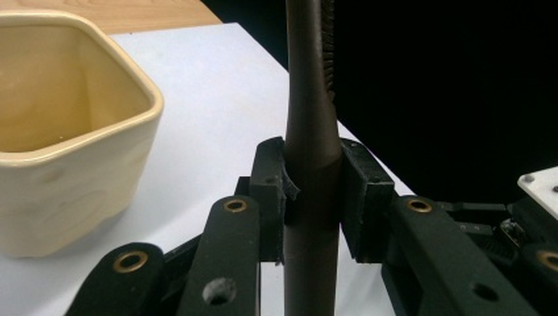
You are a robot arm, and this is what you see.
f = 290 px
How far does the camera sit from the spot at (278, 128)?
37 cm

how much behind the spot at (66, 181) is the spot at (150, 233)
9 cm

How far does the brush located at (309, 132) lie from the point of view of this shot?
9 cm

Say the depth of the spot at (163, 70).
33 cm

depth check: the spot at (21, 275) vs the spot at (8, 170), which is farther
the spot at (21, 275)

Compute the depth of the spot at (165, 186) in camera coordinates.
24 cm

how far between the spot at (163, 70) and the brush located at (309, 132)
30 cm

